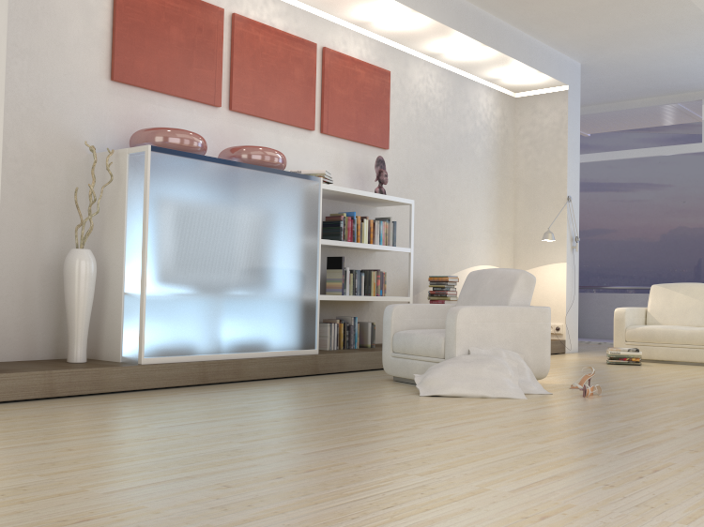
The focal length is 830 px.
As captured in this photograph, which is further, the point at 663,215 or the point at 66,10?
the point at 663,215

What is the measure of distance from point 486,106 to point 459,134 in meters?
0.74

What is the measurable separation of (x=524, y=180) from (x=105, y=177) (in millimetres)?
6106

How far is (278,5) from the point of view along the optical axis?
719 cm

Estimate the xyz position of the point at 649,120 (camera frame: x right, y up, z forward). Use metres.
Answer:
(4.67, 2.25, 13.03)

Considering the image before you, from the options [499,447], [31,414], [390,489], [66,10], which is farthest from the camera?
[66,10]

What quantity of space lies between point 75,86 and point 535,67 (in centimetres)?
550

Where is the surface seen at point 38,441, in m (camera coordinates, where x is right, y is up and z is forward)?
(-1.28, -0.73, 3.41)

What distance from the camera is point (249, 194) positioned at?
5.98m

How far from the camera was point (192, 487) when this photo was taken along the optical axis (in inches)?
104

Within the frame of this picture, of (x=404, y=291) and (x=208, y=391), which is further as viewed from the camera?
(x=404, y=291)

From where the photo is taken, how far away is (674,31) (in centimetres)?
901

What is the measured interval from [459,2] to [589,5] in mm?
1328

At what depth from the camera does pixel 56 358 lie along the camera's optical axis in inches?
218

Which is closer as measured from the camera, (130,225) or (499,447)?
(499,447)

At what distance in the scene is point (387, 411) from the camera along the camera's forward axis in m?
4.53

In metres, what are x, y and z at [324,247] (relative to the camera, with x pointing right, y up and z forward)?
(-0.25, 0.15, 7.62)

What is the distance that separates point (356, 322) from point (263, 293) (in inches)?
58.4

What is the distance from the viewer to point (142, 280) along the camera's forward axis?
528 centimetres

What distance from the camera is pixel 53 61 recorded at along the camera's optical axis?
5.55 meters

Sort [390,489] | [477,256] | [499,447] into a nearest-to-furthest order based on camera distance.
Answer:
[390,489] < [499,447] < [477,256]

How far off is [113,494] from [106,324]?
311cm

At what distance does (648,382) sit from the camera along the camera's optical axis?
6515 mm
